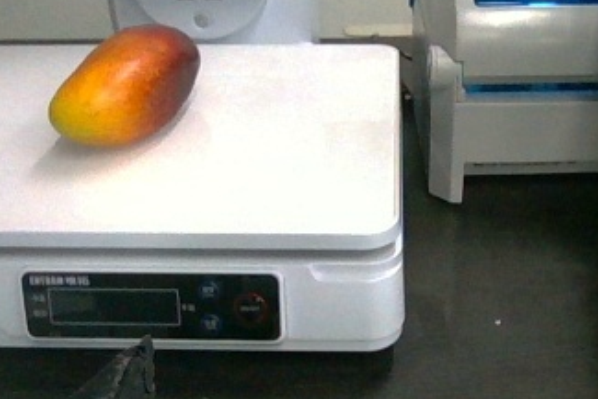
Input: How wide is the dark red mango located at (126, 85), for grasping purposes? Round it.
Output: 6 cm.
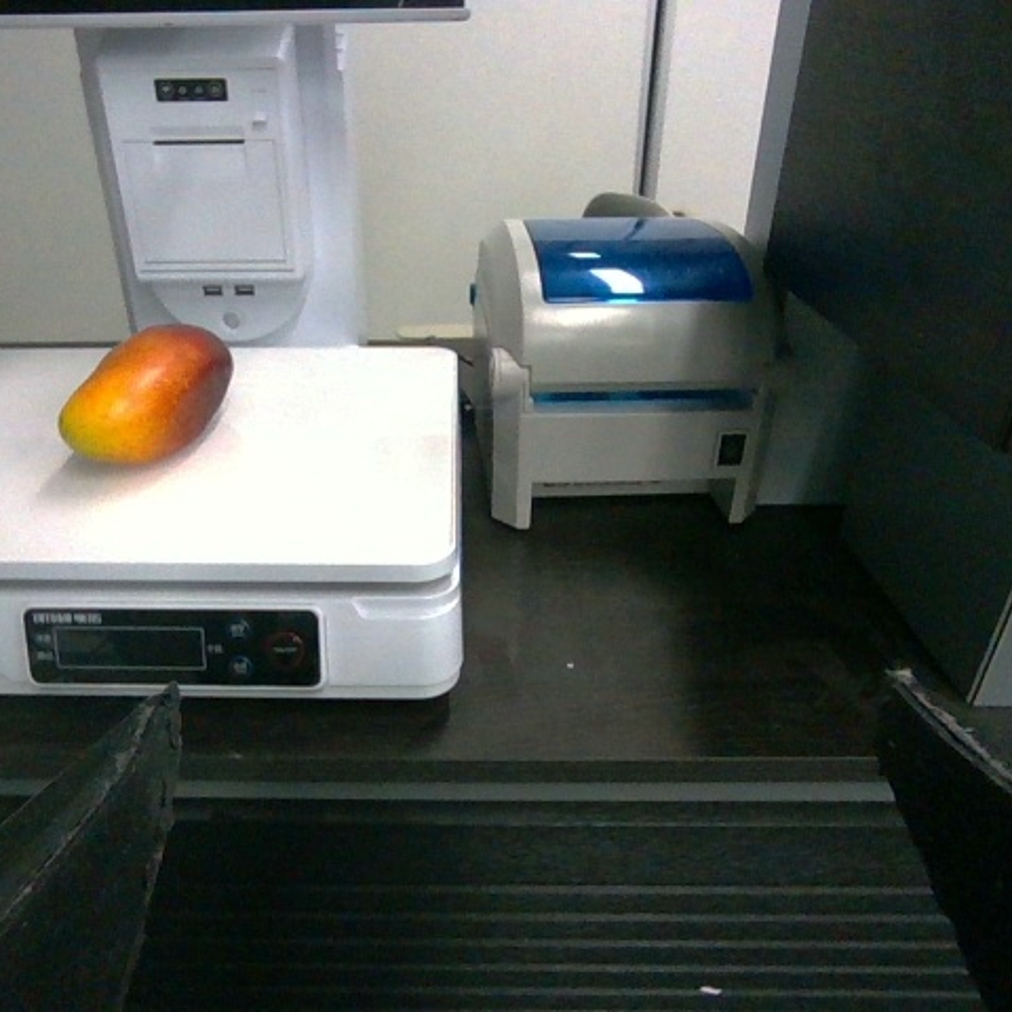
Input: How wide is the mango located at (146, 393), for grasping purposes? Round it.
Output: 6 cm.
